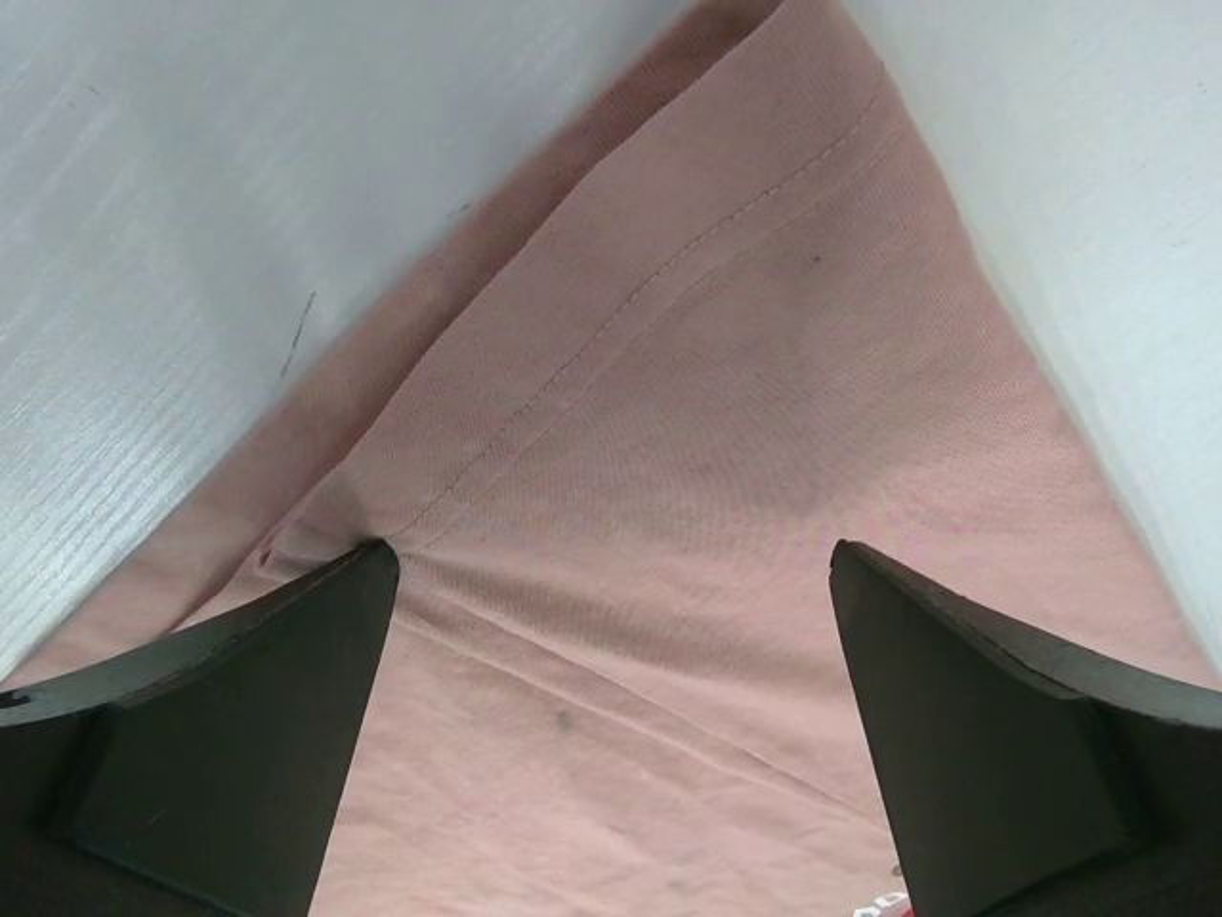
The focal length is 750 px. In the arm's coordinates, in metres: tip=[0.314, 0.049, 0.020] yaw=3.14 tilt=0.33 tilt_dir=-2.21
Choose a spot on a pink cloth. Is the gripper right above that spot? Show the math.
Pink cloth: pixel (715, 348)
Spot straight below the gripper: (594, 544)
Error right in the picture ≈ 0.025 m
Error up in the picture ≈ 0.038 m
Picture right, in the arm's axes = (cos(yaw), sin(yaw)) = (cos(3.14), sin(3.14)) = (-1.000, 0.002)
Picture up, in the arm's axes = (-sin(yaw), cos(yaw)) = (-0.002, -1.000)
Move = error right * picture right + error up * picture up = 0.025 * (-1.000, 0.002) + 0.038 * (-0.002, -1.000) = (-0.025, -0.038) m
Target = tip + move = (0.314, 0.049) + (-0.025, -0.038) = (0.289, 0.011) m
Distance to move = sqrt((-0.025)^2 + (-0.038)^2) = 0.045 m
Lined up (within 0.02 m)? 0.045 >= 0.02, so no
